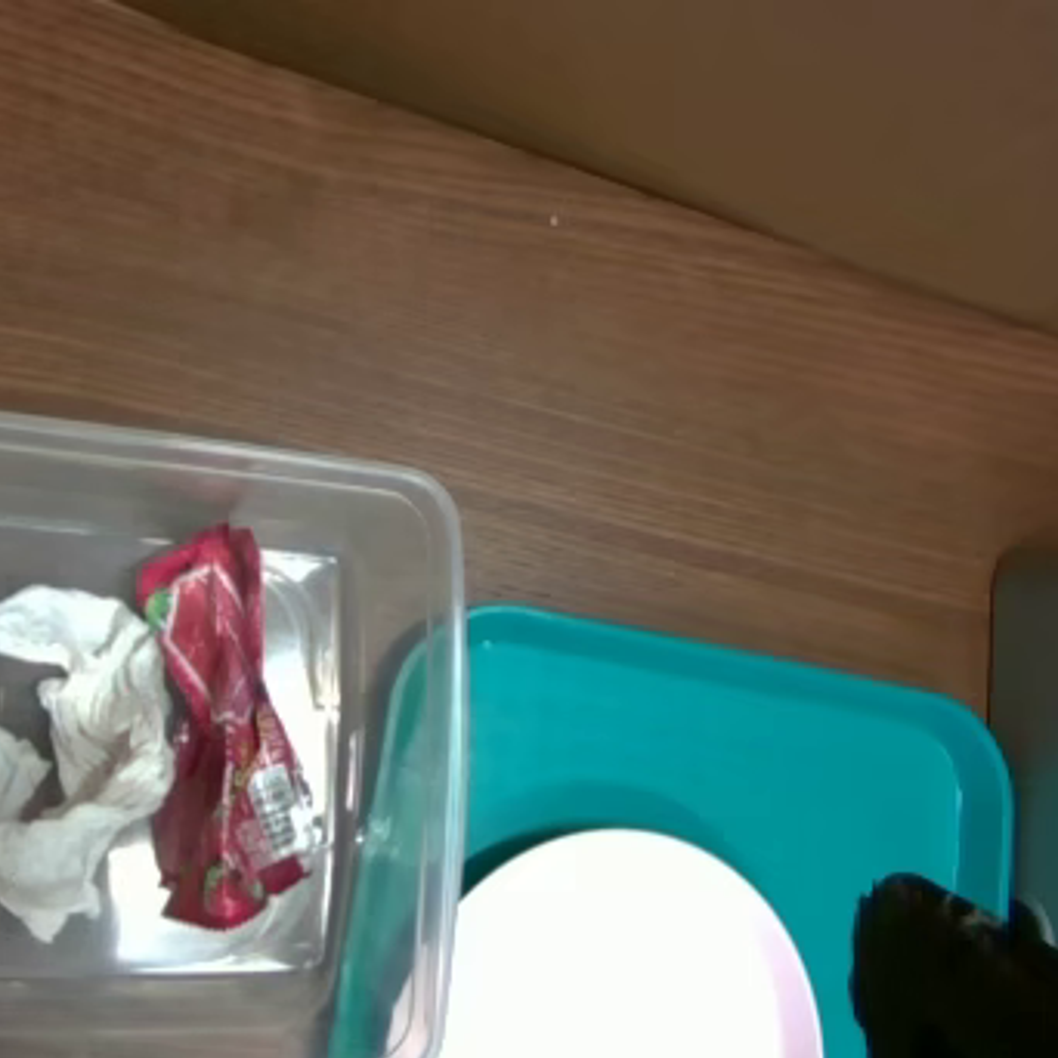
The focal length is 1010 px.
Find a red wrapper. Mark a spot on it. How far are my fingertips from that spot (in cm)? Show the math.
Where the fingertips would meet: pixel (373, 915), depth: about 9.5 cm
Red wrapper: pixel (236, 818), depth: about 34.4 cm
Ahead = object depth - fingertip depth = 34.4 - 9.5 = 24.9 cm
Right of the fingertips: about -4.9 cm
Down from the fingertips: about 5.5 cm
Distance = sqrt(ahead^2 + right^2 + down^2) = sqrt(24.9^2 + (-4.9)^2 + 5.5^2) = 26.0 cm
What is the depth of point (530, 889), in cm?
40.3
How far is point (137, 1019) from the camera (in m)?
0.356
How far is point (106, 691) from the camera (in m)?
0.349
